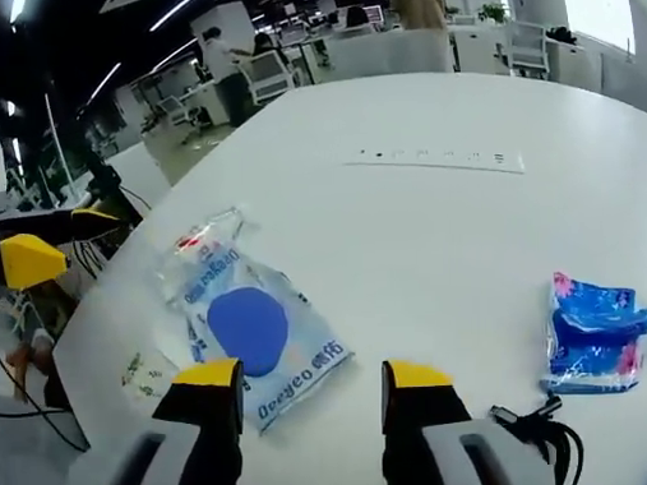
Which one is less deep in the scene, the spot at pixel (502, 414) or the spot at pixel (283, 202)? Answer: The spot at pixel (502, 414).
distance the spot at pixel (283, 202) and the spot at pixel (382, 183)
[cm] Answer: Around 14.8 centimeters.
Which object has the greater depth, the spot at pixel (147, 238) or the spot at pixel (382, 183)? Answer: The spot at pixel (147, 238).
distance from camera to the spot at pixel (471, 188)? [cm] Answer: Around 30.9 centimeters.
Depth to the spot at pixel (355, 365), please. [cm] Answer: Around 20.7 centimeters.
